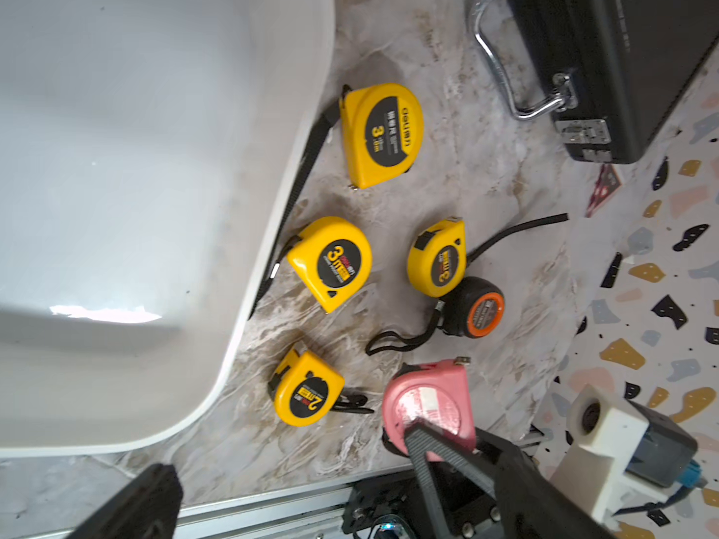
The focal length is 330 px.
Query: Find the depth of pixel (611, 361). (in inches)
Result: 21.7 in
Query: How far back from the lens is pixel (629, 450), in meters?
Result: 0.179 m
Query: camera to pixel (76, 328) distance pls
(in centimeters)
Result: 18.3 cm
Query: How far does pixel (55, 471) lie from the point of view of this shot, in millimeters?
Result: 201 mm
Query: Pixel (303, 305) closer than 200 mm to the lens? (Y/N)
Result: N
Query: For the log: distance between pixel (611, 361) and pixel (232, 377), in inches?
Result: 23.2 in
